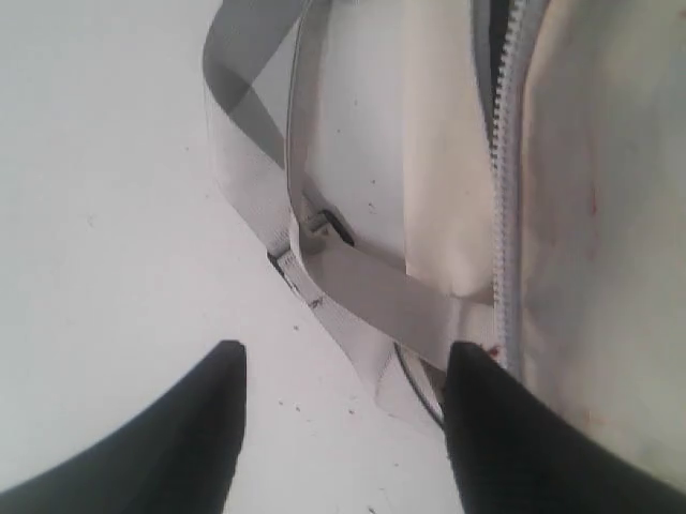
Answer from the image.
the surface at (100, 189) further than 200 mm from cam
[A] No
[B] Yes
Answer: [B]
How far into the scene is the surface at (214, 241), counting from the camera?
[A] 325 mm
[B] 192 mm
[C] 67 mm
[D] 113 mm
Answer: [A]
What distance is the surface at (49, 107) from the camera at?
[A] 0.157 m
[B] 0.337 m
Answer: [B]
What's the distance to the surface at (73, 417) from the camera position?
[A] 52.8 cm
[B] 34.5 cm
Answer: [B]
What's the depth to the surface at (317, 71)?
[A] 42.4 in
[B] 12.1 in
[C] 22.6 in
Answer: [B]
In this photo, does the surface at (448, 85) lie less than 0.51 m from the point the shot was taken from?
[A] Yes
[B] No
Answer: [A]
